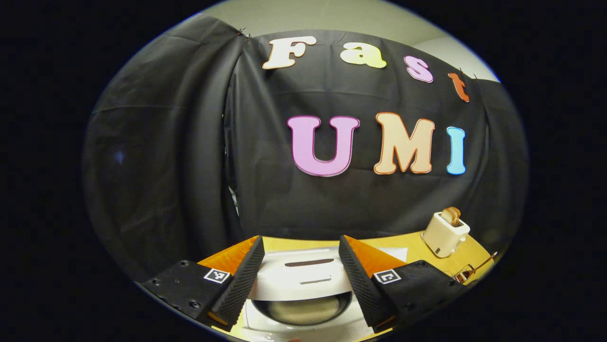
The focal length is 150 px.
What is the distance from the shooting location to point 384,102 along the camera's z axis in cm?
50.8

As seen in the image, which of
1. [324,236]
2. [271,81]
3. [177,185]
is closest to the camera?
[177,185]

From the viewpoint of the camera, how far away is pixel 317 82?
0.548 metres

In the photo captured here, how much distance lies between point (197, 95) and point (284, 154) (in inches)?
18.69

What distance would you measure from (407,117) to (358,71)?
31.1 centimetres

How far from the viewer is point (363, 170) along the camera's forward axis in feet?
1.978

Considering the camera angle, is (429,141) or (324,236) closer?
(429,141)

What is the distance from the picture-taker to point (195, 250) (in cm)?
43.3

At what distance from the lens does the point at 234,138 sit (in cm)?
58.4

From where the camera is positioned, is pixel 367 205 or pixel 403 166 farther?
pixel 367 205

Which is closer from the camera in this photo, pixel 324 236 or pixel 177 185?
pixel 177 185

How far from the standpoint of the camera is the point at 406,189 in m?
0.592

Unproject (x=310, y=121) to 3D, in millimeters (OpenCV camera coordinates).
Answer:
(27, -249, 595)

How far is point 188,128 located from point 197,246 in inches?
21.12

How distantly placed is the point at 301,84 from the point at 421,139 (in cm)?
60.8

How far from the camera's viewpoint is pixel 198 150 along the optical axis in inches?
18.58

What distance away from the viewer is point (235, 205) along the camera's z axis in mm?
656

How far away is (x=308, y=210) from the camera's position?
673 mm

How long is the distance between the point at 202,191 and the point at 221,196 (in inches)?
3.76

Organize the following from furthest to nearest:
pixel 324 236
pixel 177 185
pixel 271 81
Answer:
pixel 324 236 > pixel 271 81 > pixel 177 185

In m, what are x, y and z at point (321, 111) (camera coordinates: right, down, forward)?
(0.072, -0.296, 0.578)

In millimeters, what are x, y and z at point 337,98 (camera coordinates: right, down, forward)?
(140, -359, 546)

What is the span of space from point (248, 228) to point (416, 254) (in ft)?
2.585
